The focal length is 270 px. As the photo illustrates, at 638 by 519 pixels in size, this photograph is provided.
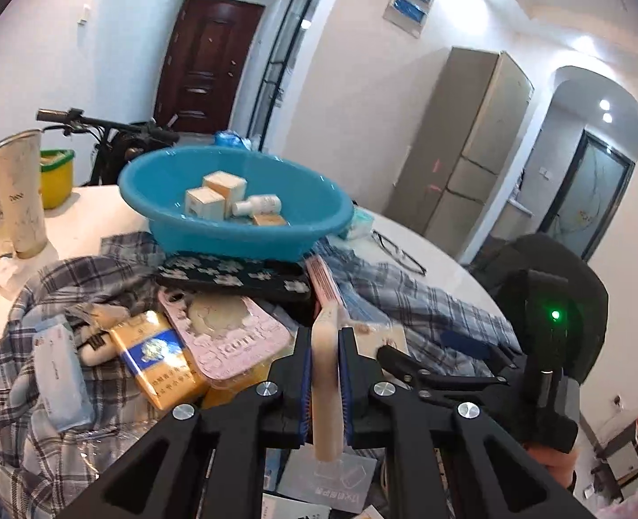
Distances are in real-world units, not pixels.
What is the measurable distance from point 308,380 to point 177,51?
4.134 m

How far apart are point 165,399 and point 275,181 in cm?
42.4

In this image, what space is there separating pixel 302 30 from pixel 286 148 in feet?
3.999

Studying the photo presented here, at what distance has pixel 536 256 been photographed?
21.56 inches

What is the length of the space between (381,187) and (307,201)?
5.379ft

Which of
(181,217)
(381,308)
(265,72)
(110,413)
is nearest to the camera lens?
(110,413)

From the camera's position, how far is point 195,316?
0.208 metres

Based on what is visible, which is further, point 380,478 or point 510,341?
point 510,341

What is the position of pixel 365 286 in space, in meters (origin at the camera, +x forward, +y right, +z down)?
(0.366, 0.063, 0.036)

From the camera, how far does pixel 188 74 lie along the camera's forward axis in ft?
9.086

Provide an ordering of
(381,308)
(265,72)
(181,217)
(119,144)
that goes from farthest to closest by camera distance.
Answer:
(265,72)
(119,144)
(381,308)
(181,217)

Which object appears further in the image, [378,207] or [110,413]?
[378,207]

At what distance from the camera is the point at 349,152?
66.61 inches

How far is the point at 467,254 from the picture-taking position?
7.094 feet

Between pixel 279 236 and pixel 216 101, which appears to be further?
pixel 216 101

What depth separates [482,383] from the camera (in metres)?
0.142

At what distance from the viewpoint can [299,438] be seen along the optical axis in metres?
0.064

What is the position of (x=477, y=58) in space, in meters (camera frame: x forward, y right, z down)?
(1.184, 1.009, -1.305)

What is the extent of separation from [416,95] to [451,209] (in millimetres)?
834

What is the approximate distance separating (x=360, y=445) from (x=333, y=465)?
5.13 inches

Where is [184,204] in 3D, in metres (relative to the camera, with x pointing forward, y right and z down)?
(0.421, -0.229, -0.094)

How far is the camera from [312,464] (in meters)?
0.154

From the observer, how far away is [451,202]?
164.6 centimetres
